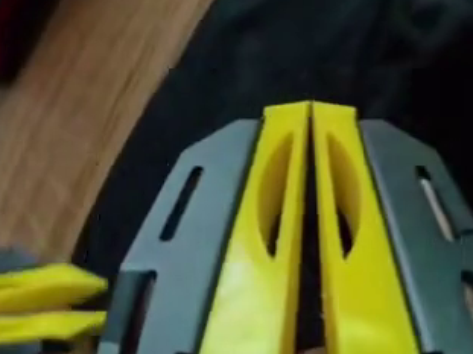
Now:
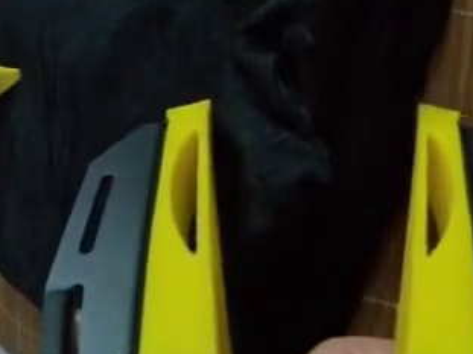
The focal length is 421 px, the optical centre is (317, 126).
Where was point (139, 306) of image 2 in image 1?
moved
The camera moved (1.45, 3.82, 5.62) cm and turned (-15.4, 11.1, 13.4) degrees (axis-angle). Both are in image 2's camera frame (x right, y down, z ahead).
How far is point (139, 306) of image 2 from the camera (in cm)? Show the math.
Match in image 1: it moved, so can't triangulate
Depth by eye ≈ 6.6 cm
